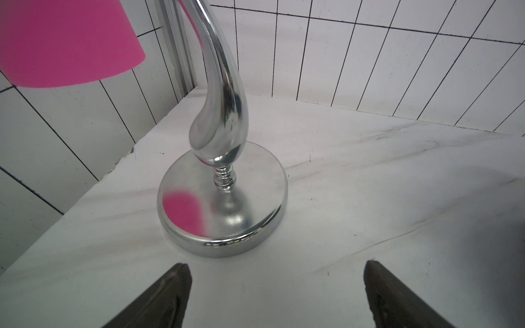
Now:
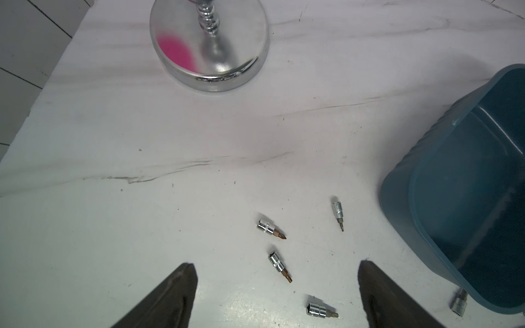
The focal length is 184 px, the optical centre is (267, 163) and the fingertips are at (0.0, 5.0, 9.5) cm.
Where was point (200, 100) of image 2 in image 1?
[209, 270]
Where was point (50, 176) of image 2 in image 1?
out of view
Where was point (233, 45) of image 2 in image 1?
[249, 197]
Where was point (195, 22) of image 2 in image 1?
[209, 181]
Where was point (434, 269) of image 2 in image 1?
out of view
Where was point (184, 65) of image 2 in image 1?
[191, 230]
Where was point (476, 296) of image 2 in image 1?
out of view
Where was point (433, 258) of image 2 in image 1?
out of view
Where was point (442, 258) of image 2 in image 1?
out of view
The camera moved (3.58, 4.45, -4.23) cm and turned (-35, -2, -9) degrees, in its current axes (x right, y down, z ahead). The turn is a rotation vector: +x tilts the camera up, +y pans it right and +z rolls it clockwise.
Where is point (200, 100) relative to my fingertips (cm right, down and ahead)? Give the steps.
Same point in image 1: (209, 270)
Lens distortion: small, but non-square pixels can throw off triangulation
Depth by eye ≈ 23.2 cm
Right of the camera ≈ -8.5 cm
Down from the camera ≈ -7.5 cm
From the fingertips = (right, down, depth) − fingertips = (-8.5, -7.5, 23.2) − (0.0, 5.0, 9.5) = (-8.5, -12.5, 13.7) cm
Would the fingertips close on that exact spot? no
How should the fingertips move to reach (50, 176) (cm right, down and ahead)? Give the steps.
Same point in image 1: out of view, so can't triangulate
Depth by eye ≈ 20.4 cm
Right of the camera ≈ -24.2 cm
Down from the camera ≈ 1.3 cm
From the fingertips = (right, down, depth) − fingertips = (-24.2, 1.3, 20.4) − (0.0, 5.0, 9.5) = (-24.2, -3.7, 10.9) cm
Would the fingertips close on that exact spot? no
